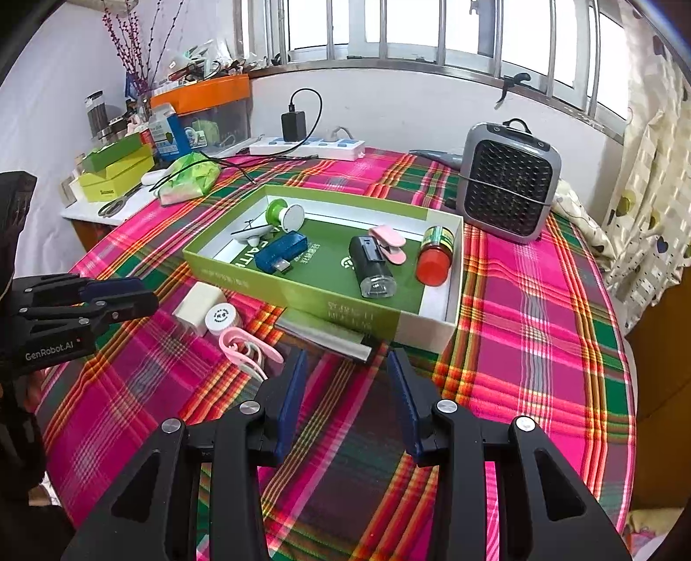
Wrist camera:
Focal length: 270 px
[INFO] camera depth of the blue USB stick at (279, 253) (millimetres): 239
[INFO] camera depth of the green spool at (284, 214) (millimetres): 265
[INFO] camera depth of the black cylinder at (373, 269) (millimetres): 212
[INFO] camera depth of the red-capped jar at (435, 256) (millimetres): 212
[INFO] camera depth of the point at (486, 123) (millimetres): 231
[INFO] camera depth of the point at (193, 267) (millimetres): 225
